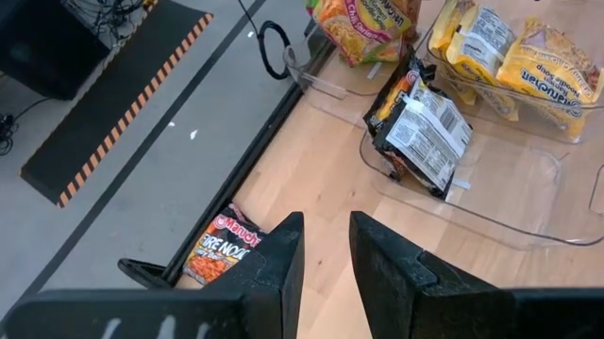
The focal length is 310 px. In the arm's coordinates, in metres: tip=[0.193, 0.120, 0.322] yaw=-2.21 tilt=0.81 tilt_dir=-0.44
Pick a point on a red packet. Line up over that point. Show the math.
Red packet: at (219, 256)
Going straight down, the gripper lands at: (364, 292)
Offset right in the picture ≈ -0.193 m
Offset up in the picture ≈ 0.047 m
Picture right, in the arm's axes = (cos(yaw), sin(yaw)) = (cos(-2.21), sin(-2.21)) = (-0.597, -0.803)
Picture up, in the arm's axes = (-sin(yaw), cos(yaw)) = (0.803, -0.597)
Move = offset right * picture right + offset up * picture up = -0.193 * (-0.597, -0.803) + 0.047 * (0.803, -0.597) = (0.153, 0.127) m
Goal = tip + move = (0.193, 0.120) + (0.153, 0.127) = (0.346, 0.247) m
Distance to move = sqrt(0.153^2 + 0.127^2) = 0.199 m
Already lined up (within 0.02 m)? 0.199 >= 0.02, so no
